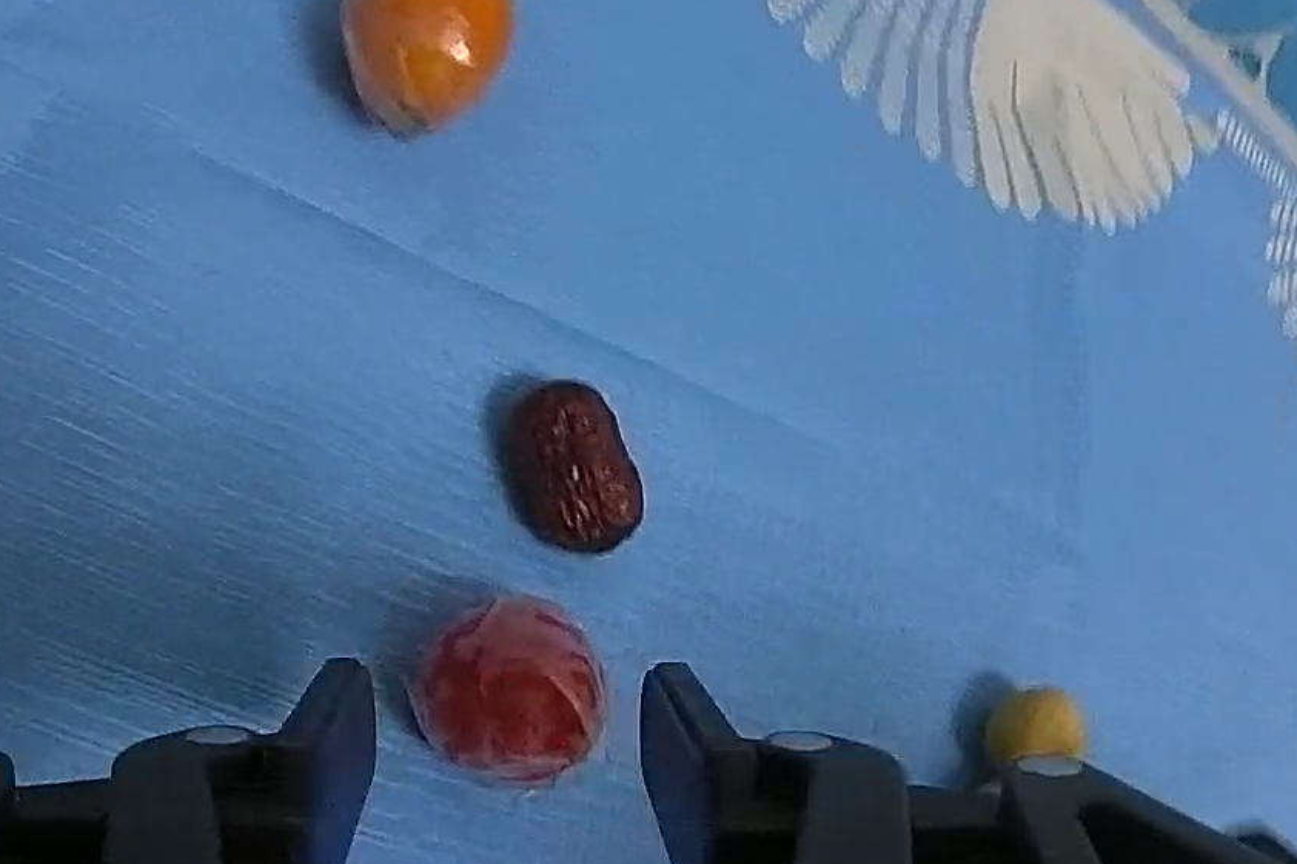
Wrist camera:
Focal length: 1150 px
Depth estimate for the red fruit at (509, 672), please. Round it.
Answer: approximately 19 cm
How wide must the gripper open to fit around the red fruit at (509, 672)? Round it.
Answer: approximately 3 cm
